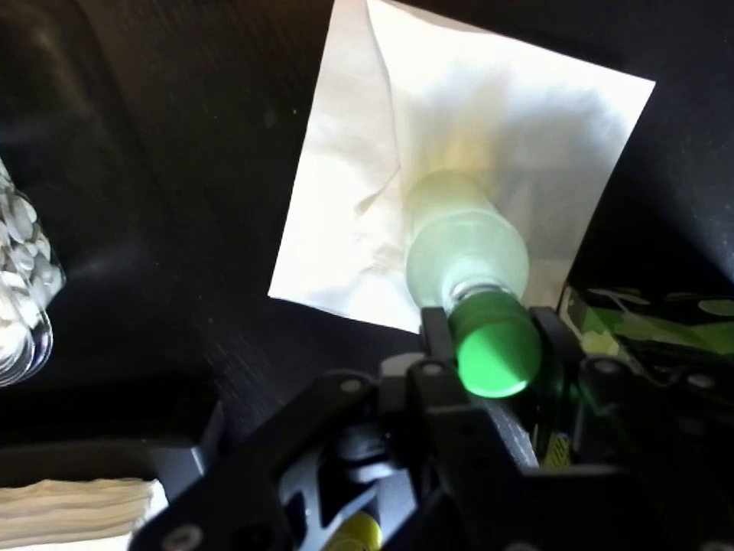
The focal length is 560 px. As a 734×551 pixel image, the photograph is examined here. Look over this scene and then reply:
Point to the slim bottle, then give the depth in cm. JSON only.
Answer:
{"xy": [466, 248], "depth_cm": 20.4}

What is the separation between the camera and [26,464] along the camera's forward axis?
12.74 inches

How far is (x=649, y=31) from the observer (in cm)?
27.4

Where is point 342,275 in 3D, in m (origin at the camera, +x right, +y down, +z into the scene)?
(-0.014, 0.000, 0.319)

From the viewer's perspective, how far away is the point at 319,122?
29.0 centimetres

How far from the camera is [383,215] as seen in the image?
30.5 cm

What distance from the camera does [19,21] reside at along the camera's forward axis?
0.908 feet

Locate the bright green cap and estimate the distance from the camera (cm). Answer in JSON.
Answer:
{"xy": [500, 359], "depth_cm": 15.8}

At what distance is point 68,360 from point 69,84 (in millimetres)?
159

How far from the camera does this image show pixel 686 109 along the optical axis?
0.286 meters

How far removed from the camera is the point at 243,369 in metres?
0.343

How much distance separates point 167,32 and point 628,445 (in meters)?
0.275

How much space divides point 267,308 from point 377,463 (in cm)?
21.7

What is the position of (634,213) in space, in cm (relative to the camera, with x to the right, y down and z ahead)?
(14.8, -3.5, 30.6)

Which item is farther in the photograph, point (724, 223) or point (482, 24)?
point (724, 223)

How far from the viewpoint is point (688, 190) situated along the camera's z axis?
11.84 inches

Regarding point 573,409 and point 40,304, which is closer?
point 573,409

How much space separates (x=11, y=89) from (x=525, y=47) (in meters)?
0.257

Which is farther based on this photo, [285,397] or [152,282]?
[285,397]
